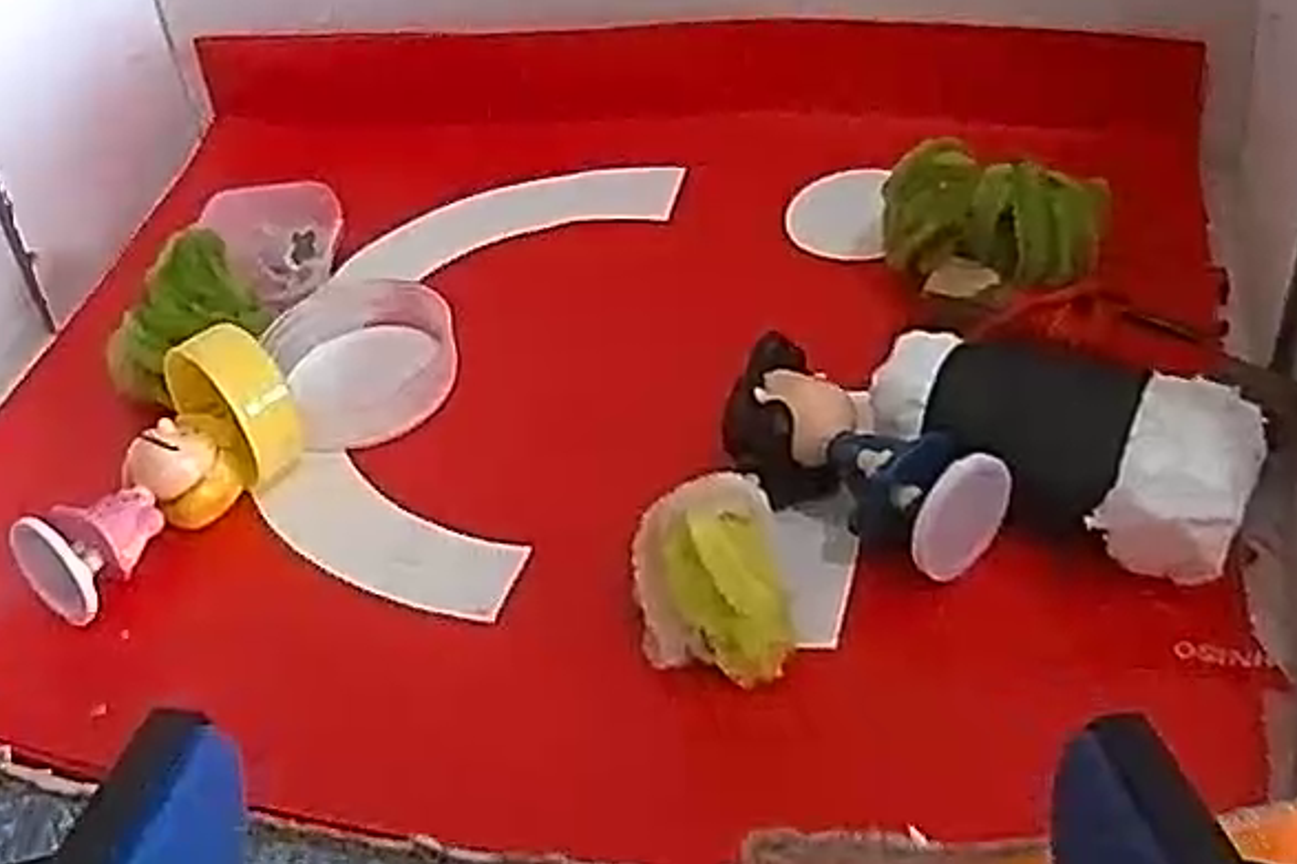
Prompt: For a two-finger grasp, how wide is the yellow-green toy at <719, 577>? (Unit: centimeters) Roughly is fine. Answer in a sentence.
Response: The width across the yellow-green toy at <719, 577> works out to 2cm.

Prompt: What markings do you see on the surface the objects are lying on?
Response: It has large white shapes on it, including a wide curved band, and some small pale lettering near the right edge.

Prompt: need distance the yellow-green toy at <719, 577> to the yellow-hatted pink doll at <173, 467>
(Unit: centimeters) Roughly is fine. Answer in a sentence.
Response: The direct distance between the yellow-green toy at <719, 577> and the yellow-hatted pink doll at <173, 467> works out to 10cm.

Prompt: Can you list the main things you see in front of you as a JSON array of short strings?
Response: ["figurine in a pink dress", "dark-haired figurine in blue", "yellow ring-shaped object", "clear plastic containers", "green fuzzy bundles", "pale and yellow-green fuzzy piece", "black and white roll-shaped object", "red mat with white shapes"]

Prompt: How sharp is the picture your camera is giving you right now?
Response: It is somewhat soft and smeared, with fine detail lost, though the main objects are still easy to make out.

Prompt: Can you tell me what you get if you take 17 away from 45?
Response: Taking 17 away from 45 leaves 28.

